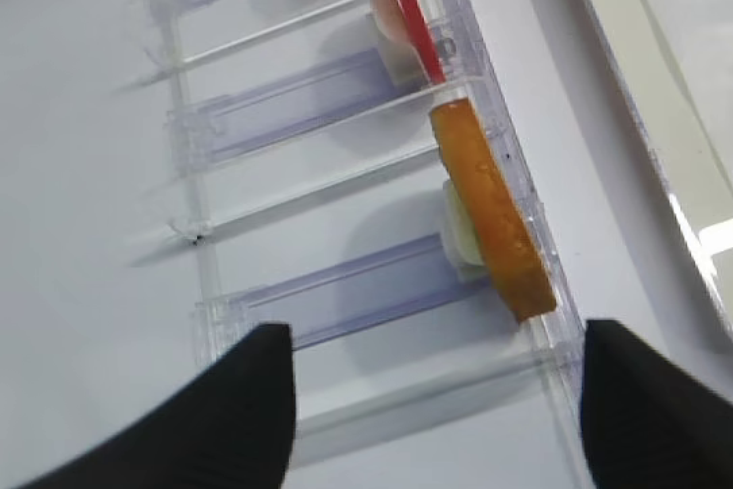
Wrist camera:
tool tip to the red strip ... 207 millimeters
